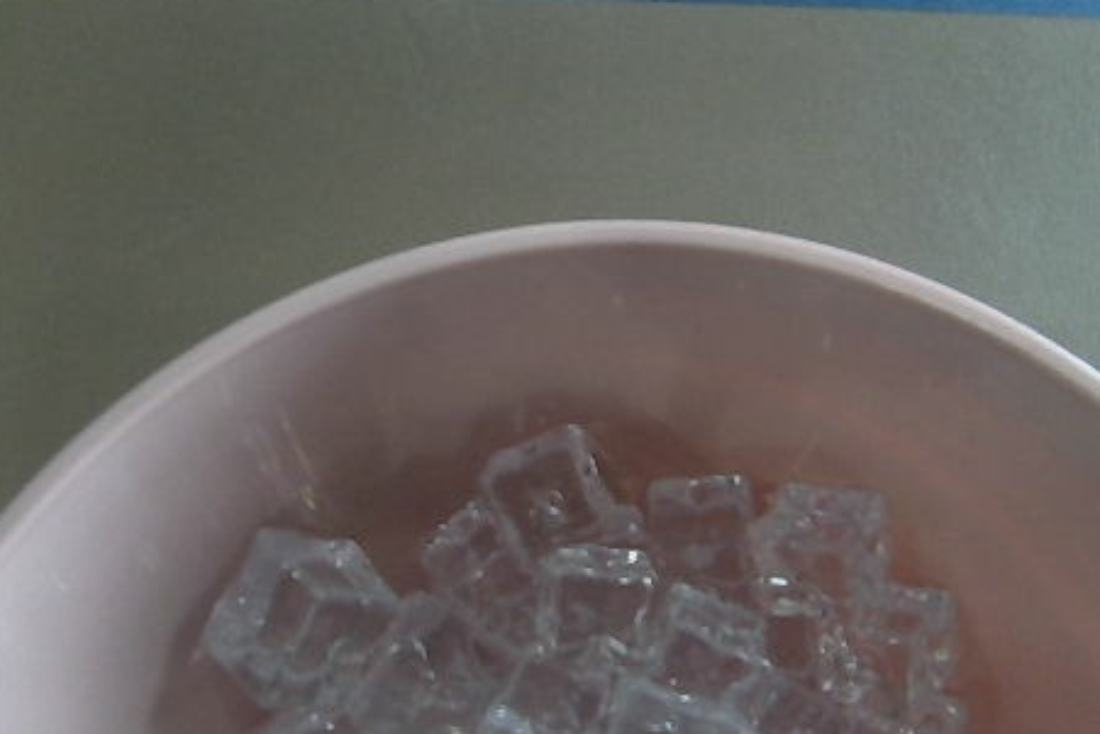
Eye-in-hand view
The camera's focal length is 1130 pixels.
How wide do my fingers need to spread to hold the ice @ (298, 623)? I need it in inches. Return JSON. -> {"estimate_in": 1.1}
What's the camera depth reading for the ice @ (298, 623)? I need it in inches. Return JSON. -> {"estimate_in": 7.7}
